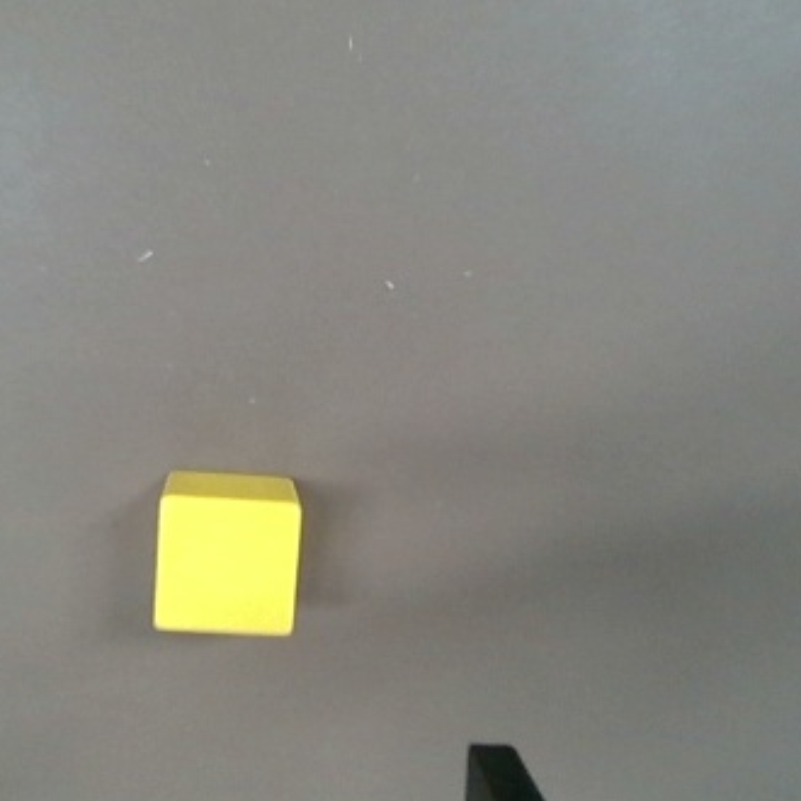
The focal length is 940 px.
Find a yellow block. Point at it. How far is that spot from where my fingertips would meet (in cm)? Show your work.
Where the fingertips would meet: at (199, 768), depth ≈ 16.4 cm
Yellow block: at (224, 525), depth ≈ 32.7 cm
Forward = object depth - fingertip depth = 32.7 - 16.4 = 16.3 cm
Right of the fingertips ≈ -0.2 cm
Down from the fingertips ≈ -2.5 cm
Total distance = √(forward² + right² + down²) = √(16.3² + (-0.2)² + (-2.5)²) = 16.5 cm
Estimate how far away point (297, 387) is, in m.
0.371
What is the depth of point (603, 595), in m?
0.388
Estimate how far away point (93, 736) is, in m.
0.389
